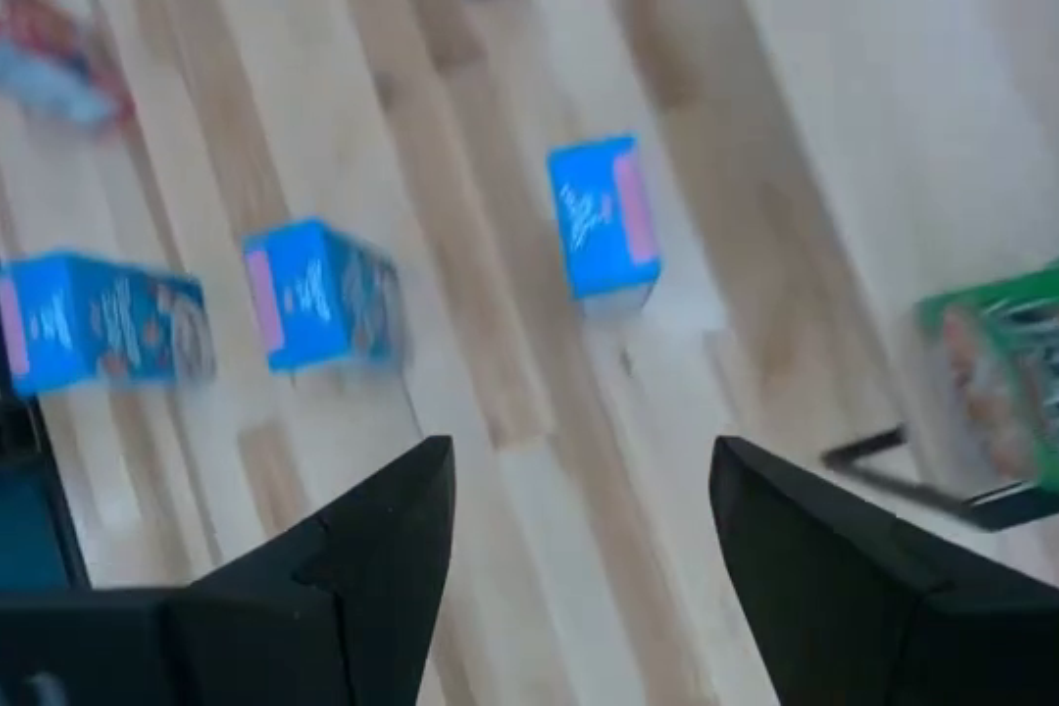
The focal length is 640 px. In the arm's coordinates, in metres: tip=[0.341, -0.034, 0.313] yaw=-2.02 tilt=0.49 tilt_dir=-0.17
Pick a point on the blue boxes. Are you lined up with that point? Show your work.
Blue boxes: at (599, 218)
Spot straight below the gripper: (612, 439)
Offset right in the picture ≈ -0.003 m
Offset up in the picture ≈ 0.108 m
Picture right, in the arm's axes = (cos(yaw), sin(yaw)) = (cos(-2.02), sin(-2.02)) = (-0.434, -0.901)
Picture up, in the arm's axes = (-sin(yaw), cos(yaw)) = (0.901, -0.434)
Move = offset right × picture right + offset up × picture up = -0.003 × (-0.434, -0.901) + 0.108 × (0.901, -0.434) = (0.099, -0.044) m
Target = tip + move = (0.341, -0.034) + (0.099, -0.044) = (0.440, -0.078) m
Length of the move = √(0.099² + (-0.044)²) = 0.108 m
Lined up (within 0.02 m)? 0.108 ≥ 0.02, so no
